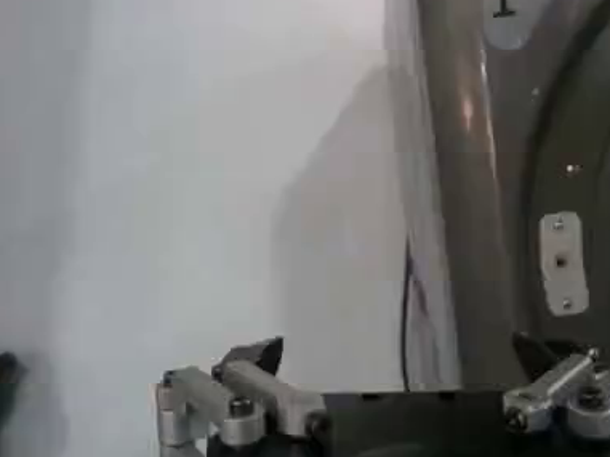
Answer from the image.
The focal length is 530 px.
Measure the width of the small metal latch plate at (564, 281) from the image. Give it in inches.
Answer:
1.4 in
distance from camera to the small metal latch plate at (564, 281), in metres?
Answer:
0.436 m
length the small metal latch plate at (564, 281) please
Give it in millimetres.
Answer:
83 mm
